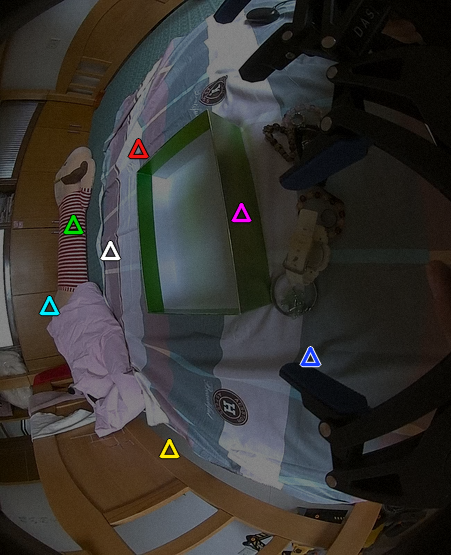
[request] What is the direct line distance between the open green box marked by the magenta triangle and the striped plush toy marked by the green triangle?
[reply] approximately 991 millimeters
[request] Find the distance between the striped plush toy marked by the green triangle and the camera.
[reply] approximately 851 millimeters
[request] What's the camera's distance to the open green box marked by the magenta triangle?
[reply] approximately 238 millimeters
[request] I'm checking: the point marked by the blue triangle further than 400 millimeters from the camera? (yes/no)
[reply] no
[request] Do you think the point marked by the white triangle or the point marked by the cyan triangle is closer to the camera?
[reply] the point marked by the white triangle
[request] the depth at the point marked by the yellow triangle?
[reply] approximately 459 millimeters
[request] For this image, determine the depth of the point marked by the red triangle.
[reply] approximately 489 millimeters
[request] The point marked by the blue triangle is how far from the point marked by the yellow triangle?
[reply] approximately 527 millimeters
